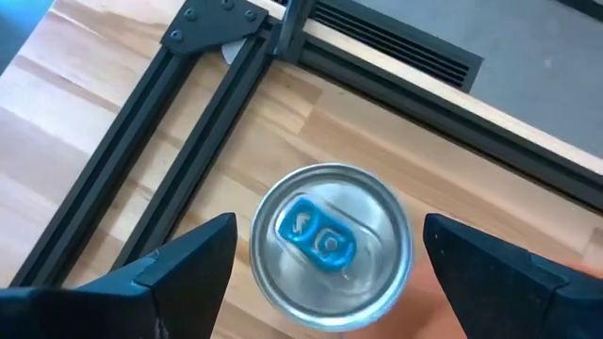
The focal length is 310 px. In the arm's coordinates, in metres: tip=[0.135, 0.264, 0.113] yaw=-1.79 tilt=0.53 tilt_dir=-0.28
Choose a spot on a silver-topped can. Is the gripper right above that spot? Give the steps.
Silver-topped can: at (330, 247)
Going straight down, the gripper lands at: (332, 225)
Error right in the picture ≈ -0.002 m
Error up in the picture ≈ -0.007 m
Picture right, in the arm's axes = (cos(yaw), sin(yaw)) = (cos(-1.79), sin(-1.79)) = (-0.217, -0.976)
Picture up, in the arm's axes = (-sin(yaw), cos(yaw)) = (0.976, -0.217)
Move = error right * picture right + error up * picture up = -0.002 * (-0.217, -0.976) + (-0.007) * (0.976, -0.217) = (-0.006, 0.003) m
Goal = tip + move = (0.135, 0.264) + (-0.006, 0.003) = (0.129, 0.267) m
Length of the move = sqrt((-0.006)^2 + 0.003^2) = 0.007 m
Lined up (within 0.02 m)? 0.007 < 0.02, so yes
